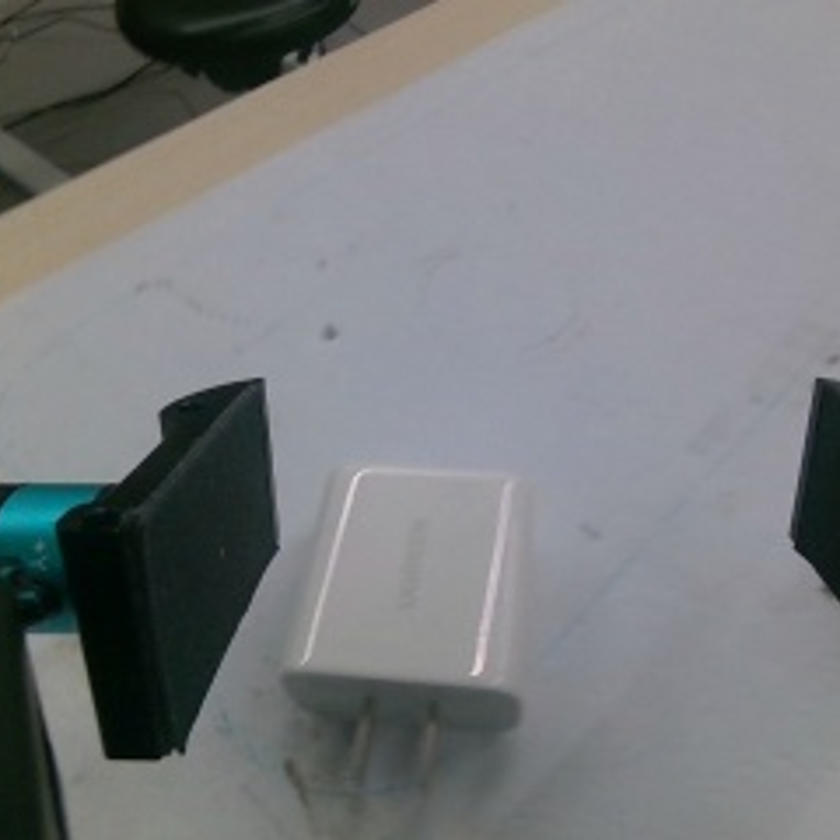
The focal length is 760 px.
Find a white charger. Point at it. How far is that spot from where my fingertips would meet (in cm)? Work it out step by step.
Where the fingertips would meet: at (534, 470), depth: about 11.4 cm
White charger: at (414, 589), depth: about 15.1 cm
Ahead = object depth - fingertip depth = 15.1 - 11.4 = 3.7 cm
Right of the fingertips: about -2.0 cm
Down from the fingertips: about 2.6 cm
Straight-line distance = sqrt(ahead^2 + right^2 + down^2) = sqrt(3.7^2 + (-2.0)^2 + 2.6^2) = 4.9 cm
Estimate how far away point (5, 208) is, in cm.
133.8
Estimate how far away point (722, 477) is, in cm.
19.8
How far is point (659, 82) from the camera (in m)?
0.320
